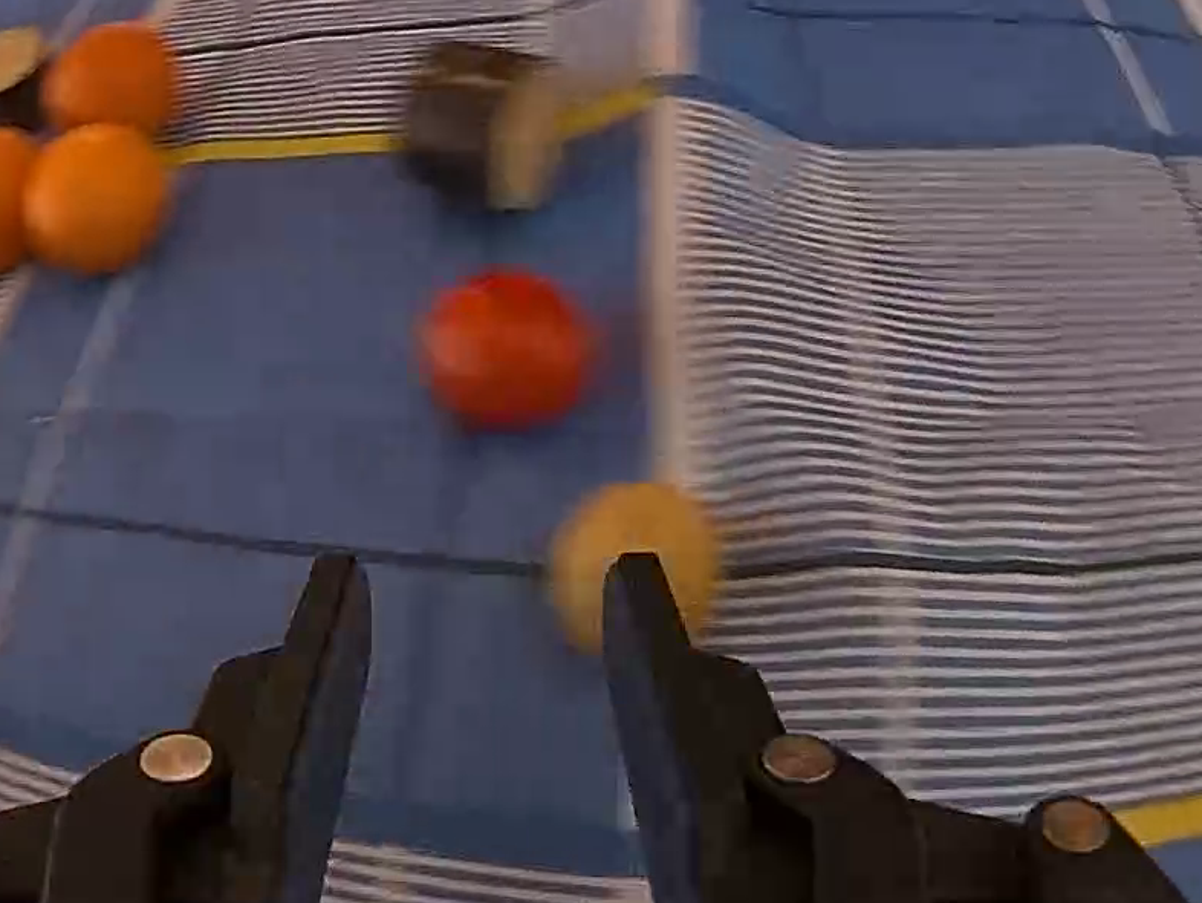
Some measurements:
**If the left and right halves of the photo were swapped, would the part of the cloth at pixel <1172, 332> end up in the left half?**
yes

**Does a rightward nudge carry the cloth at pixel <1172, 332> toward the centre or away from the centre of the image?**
away from the centre

